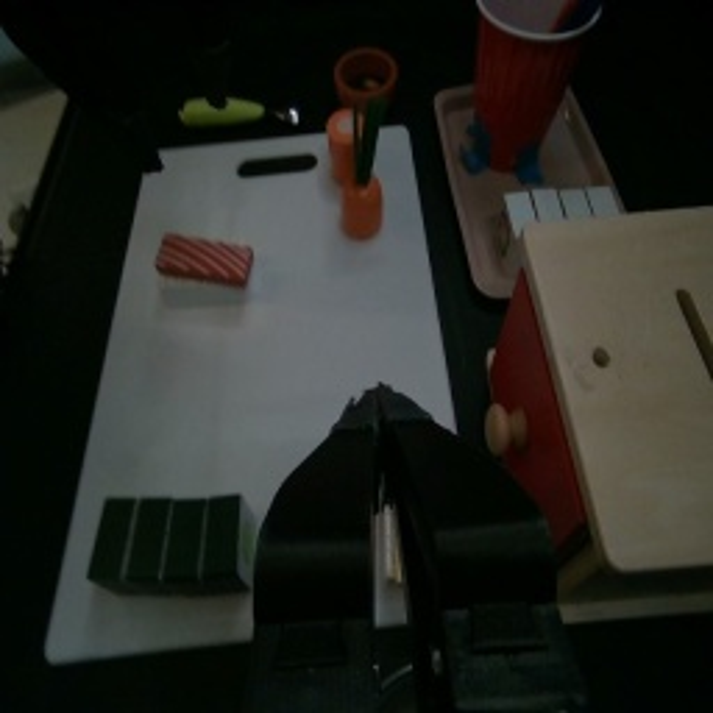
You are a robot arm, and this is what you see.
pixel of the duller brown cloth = no duller brown cloth visible
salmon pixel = 207,260
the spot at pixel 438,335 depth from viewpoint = 13.9 inches
